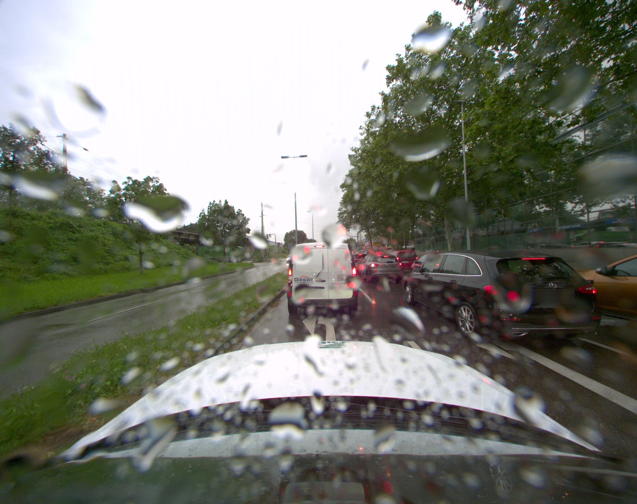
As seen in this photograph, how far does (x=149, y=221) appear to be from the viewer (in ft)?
67.1

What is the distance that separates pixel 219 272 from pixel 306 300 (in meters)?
19.1

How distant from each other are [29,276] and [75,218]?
1513cm

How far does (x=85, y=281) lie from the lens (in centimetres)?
1410

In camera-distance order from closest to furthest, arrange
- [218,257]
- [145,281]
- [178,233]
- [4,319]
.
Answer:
[4,319], [145,281], [178,233], [218,257]

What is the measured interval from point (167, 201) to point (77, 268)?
7.30m

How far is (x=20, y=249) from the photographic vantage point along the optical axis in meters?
15.6

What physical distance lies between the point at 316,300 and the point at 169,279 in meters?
14.1

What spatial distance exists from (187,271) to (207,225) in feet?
33.5

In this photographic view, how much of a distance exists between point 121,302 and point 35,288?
3397 mm

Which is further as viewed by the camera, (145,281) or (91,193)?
(91,193)

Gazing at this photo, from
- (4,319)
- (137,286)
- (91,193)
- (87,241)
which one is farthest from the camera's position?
(91,193)

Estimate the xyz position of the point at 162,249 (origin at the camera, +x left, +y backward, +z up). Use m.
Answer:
(20.10, -29.81, 0.14)

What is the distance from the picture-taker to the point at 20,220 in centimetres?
1897

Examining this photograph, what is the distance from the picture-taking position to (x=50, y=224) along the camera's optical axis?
20.4 m

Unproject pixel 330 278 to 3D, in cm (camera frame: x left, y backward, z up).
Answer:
(-17, -558, -65)

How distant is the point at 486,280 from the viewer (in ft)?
12.4

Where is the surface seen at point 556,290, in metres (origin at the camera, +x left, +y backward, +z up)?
(-3.52, -3.60, -0.60)

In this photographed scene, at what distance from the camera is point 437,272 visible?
5.34 metres

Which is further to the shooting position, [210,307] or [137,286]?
[137,286]

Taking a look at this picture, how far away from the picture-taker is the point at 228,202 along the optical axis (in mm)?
32315

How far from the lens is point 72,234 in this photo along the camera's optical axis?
67.3 feet
